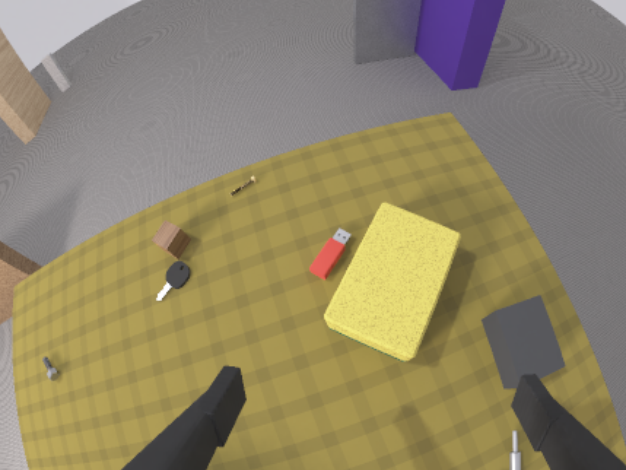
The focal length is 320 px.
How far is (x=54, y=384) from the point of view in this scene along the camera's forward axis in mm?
240

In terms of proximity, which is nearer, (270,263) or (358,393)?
(358,393)

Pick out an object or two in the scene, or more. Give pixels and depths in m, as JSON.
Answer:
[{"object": "block", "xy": [523, 342], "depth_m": 0.179}, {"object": "sponge", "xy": [393, 282], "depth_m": 0.208}, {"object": "plug", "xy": [330, 254], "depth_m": 0.252}, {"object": "key", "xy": [175, 278], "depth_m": 0.269}]

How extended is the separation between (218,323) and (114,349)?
0.117 m

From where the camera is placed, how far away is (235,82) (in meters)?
1.442

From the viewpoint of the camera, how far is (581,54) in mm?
1456

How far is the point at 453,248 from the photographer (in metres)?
0.214

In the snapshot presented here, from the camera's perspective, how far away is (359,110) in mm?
1226

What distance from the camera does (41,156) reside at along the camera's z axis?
5.099 ft

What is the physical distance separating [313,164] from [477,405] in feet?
0.854

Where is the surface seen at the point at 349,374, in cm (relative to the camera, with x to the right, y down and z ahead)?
(2.5, 10.2, 21.6)

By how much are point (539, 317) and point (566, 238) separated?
0.979m

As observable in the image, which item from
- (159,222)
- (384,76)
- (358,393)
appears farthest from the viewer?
(384,76)

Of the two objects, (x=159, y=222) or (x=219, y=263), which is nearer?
(x=219, y=263)

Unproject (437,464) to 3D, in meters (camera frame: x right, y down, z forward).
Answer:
(0.084, 0.165, 0.173)

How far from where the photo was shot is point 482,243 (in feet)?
0.817

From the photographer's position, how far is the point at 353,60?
4.596 feet

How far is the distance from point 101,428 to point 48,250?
55.91 inches
